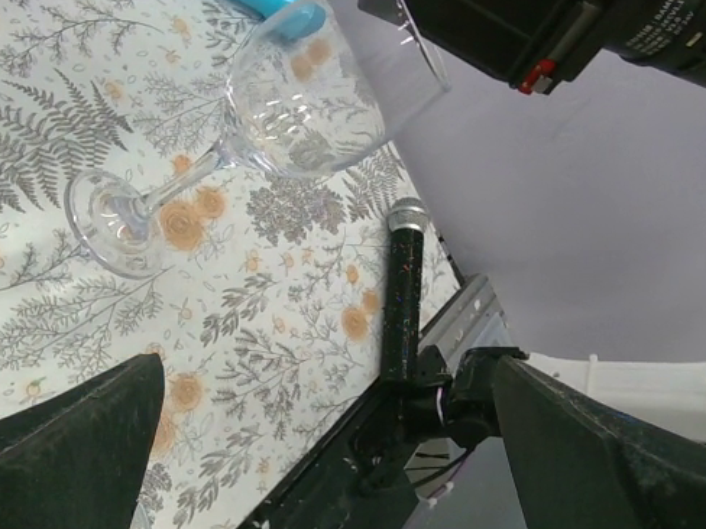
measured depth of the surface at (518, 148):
29.2 inches.
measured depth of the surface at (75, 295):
15.7 inches.
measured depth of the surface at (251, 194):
21.8 inches.
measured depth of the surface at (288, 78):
10.0 inches.
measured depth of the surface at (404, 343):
24.5 inches.
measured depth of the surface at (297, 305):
22.0 inches.
